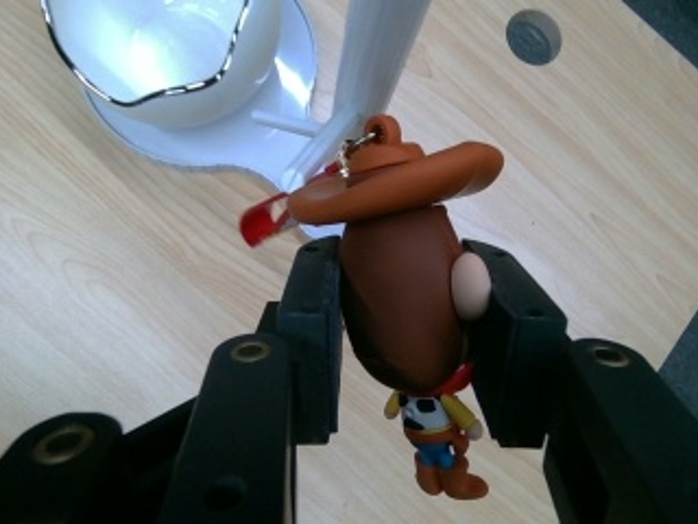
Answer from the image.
- estimated depth of the cowboy keychain at [406, 295]: 3.5 in
- larger camera distance the spot at pixel [354, 38] or the spot at pixel [107, 249]: the spot at pixel [107, 249]
- camera depth of the spot at pixel [153, 326]: 13.1 in
- camera range to the spot at pixel [419, 55]: 14.9 in
- depth of the spot at pixel [430, 86]: 14.8 in
- Euclidean the spot at pixel [66, 243]–the cowboy keychain at [406, 295]: 12.5 in
